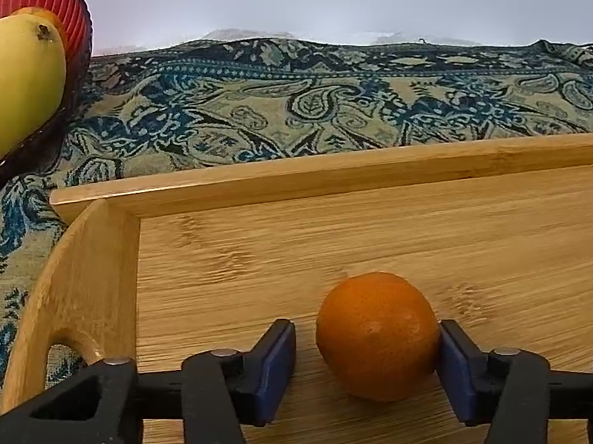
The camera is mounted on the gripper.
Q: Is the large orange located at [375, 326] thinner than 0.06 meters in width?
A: Yes.
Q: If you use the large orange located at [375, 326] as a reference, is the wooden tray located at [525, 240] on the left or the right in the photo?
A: Right.
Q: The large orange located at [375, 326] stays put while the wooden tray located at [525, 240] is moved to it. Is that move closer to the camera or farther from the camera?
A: Closer.
